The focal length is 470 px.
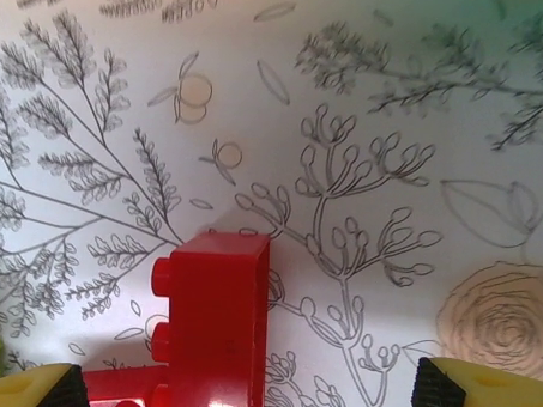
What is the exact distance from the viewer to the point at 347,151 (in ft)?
0.41

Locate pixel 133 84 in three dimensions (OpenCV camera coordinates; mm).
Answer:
(-39, -34, 130)

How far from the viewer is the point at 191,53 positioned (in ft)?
0.42

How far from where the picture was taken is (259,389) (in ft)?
0.41

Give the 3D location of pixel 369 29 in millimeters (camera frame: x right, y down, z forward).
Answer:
(26, -45, 123)

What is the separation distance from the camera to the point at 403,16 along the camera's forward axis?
122 mm

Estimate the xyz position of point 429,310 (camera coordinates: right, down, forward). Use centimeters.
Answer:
(4.3, 2.9, 12.8)

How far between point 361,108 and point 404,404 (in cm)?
8.2

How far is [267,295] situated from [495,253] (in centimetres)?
6.1

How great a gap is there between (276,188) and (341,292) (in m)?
0.03

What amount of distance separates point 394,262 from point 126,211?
77 millimetres

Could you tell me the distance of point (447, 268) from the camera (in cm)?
12.7

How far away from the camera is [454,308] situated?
0.13m

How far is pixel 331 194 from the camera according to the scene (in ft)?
0.42

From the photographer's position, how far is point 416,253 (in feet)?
0.42

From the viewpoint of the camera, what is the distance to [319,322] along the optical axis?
5.17 inches

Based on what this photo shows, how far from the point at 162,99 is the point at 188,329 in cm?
6.4

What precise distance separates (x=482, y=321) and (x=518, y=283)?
14 mm
